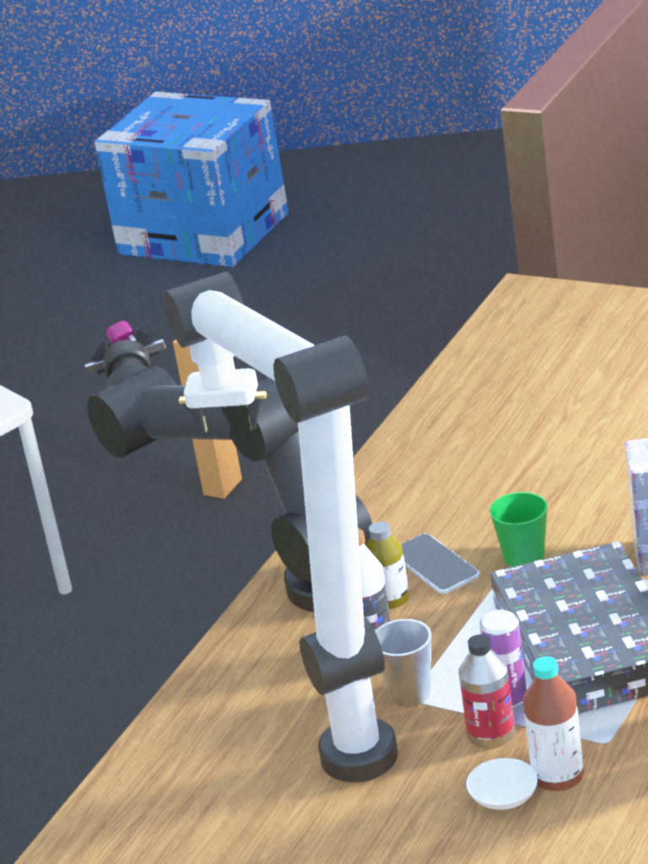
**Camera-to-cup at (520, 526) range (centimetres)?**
About 342 cm.

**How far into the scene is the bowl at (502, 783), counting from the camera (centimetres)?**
About 306 cm.

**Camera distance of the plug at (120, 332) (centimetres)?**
About 371 cm.

